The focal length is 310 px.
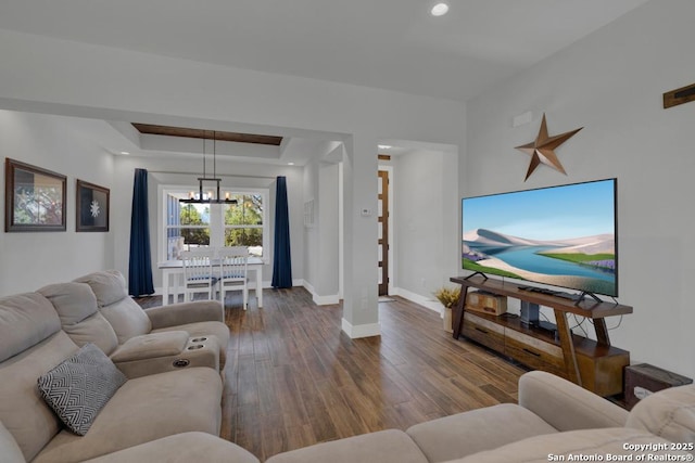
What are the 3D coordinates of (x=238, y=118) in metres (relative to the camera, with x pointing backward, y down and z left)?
(-3.04, -1.13, 1.09)

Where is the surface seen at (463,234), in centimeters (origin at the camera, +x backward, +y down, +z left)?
(-348, 4, -132)

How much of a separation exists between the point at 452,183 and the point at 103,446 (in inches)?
158

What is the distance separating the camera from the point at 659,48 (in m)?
2.17

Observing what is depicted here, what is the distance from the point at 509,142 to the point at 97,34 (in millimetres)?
3985

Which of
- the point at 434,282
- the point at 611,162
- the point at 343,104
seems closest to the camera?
the point at 611,162

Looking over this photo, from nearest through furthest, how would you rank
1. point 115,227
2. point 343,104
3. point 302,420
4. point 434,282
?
1. point 302,420
2. point 343,104
3. point 434,282
4. point 115,227

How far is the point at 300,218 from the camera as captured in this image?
21.9 feet

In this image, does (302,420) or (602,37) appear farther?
(602,37)

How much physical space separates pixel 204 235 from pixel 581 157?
6.20 m

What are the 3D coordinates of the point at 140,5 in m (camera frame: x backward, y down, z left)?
(-2.19, -1.62, 1.49)

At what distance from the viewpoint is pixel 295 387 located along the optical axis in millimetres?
2459

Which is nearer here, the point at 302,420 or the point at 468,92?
the point at 302,420

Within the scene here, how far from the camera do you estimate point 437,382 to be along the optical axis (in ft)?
8.23

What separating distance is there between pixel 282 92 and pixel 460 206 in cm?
253

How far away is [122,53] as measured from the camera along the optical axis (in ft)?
8.86

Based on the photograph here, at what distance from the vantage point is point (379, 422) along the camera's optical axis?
2.00m

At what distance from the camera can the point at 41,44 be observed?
249 cm

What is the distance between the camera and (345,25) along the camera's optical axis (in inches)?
95.7

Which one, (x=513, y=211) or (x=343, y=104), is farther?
(x=343, y=104)

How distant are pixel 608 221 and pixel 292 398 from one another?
264 cm

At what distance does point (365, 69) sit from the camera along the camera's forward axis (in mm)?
3131

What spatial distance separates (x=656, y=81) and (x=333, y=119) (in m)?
2.67
